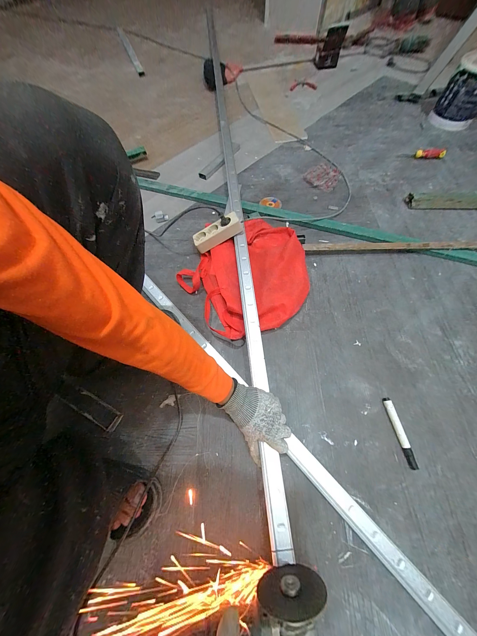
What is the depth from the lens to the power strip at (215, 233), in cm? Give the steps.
Opposite edges: (194, 245), (239, 220)
Physical span across the view ≈ 16.0 cm
Apparent span = √((239 − 194)² + (245 − 220)²) = 51 px
Focal length ≈ 210 px
Depth = focal length × physical span / apparent span = 210 × 16.0 / 51 = 65.9 cm
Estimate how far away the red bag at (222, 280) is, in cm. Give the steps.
Opposite edges: (204, 318), (301, 244)
Physical span across the view ≈ 35.3 cm
Apparent span = √((301 − 204)² + (318 − 244)²) = 122 px
Depth = focal length × physical span / apparent span = 210 × 35.3 / 122 = 60.8 cm
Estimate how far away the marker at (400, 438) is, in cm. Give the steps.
Opposite edges: (385, 398), (415, 470)
Physical span across the view ≈ 17.5 cm
Apparent span = √((415 − 385)² + (470 − 398)²) = 78 px
Depth = focal length × physical span / apparent span = 210 × 17.5 / 78 = 47.1 cm
